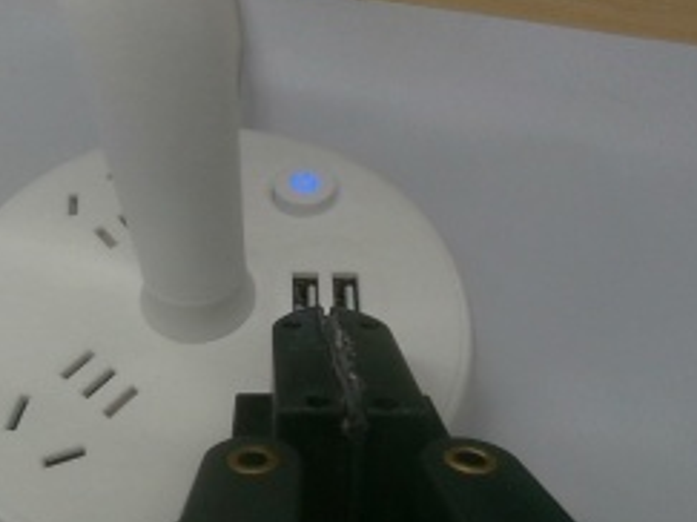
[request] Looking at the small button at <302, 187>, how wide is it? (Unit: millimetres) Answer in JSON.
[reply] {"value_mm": 15}
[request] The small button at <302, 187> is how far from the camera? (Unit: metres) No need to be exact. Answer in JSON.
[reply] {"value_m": 0.15}
